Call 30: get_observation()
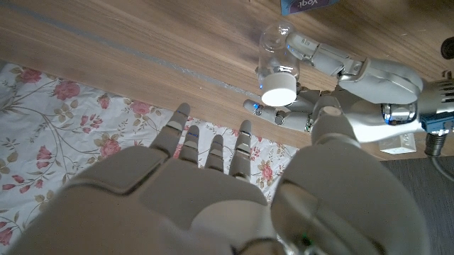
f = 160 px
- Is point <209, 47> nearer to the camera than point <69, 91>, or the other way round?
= point <209, 47>
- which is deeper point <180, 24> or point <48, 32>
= point <48, 32>
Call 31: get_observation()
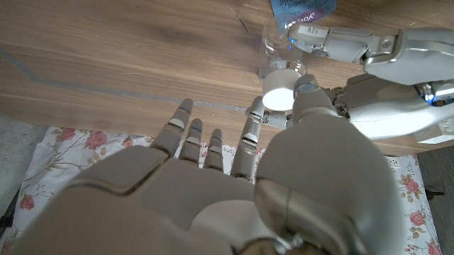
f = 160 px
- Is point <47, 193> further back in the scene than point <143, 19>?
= Yes
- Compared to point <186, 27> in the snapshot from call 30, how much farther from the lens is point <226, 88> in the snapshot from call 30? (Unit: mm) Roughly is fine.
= 142
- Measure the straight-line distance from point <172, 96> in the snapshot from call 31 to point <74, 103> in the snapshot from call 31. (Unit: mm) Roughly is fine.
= 253
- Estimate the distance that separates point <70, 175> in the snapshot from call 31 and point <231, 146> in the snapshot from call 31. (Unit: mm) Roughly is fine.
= 531
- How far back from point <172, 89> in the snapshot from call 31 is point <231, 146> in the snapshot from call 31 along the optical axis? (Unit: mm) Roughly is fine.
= 308
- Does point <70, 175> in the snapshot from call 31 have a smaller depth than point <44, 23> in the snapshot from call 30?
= No
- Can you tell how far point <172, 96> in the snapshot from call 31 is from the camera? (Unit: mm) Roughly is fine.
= 354
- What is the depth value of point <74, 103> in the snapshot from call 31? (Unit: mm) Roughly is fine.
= 385
